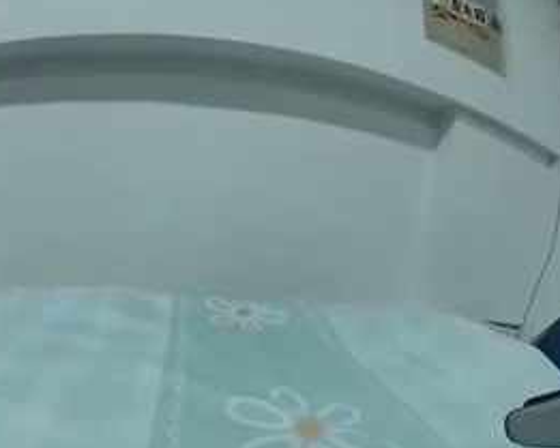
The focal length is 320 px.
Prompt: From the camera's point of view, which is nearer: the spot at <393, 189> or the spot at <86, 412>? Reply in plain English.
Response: In this photo, of the spot at <393, 189> and the spot at <86, 412>, the one closer to the camera is the spot at <86, 412>.

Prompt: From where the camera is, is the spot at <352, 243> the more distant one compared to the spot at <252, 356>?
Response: yes

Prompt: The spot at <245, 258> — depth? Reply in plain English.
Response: The camera sees the spot at <245, 258> at a depth of 1139mm.

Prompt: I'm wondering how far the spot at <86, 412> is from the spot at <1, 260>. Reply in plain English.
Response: As the crow flies, the spot at <1, 260> to the spot at <86, 412> is 1042mm.

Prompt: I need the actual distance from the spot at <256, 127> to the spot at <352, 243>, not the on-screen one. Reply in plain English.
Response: The spot at <256, 127> and the spot at <352, 243> are 537mm apart.

